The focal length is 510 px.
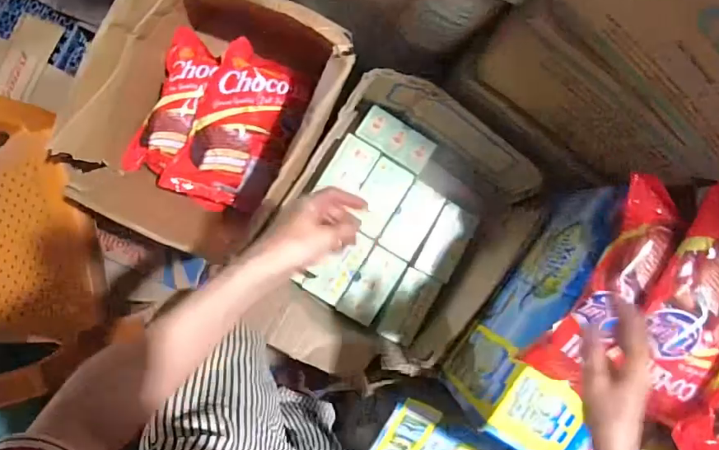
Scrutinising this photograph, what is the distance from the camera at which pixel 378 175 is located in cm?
89.7

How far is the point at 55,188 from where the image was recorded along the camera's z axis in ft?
2.70

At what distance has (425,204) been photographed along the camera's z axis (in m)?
0.92

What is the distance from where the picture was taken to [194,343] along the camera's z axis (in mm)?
395

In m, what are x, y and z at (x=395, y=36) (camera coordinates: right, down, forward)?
(0.067, -0.350, 0.897)

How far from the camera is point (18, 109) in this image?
69.5 centimetres

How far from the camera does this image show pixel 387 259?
0.91m

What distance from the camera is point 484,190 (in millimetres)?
944

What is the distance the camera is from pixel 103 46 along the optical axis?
0.65 meters

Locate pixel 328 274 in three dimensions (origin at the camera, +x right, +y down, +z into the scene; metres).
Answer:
(-0.055, 0.087, 0.893)

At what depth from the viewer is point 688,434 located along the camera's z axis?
45.1cm
